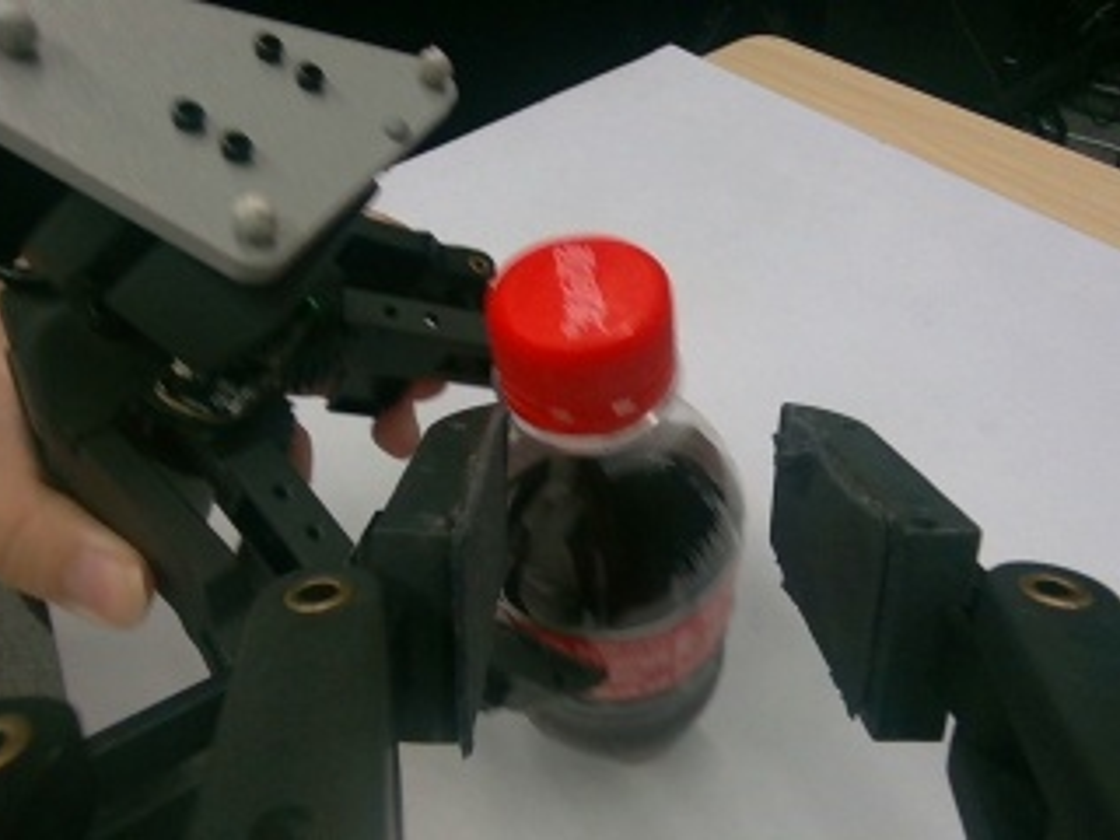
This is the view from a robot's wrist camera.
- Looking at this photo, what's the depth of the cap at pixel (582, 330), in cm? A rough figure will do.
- Its depth is about 12 cm.
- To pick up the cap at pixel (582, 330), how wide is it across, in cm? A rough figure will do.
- 3 cm, roughly.
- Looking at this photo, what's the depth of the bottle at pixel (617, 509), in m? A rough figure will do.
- Depth: 0.14 m.
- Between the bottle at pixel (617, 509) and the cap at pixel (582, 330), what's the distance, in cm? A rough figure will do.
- About 4 cm.
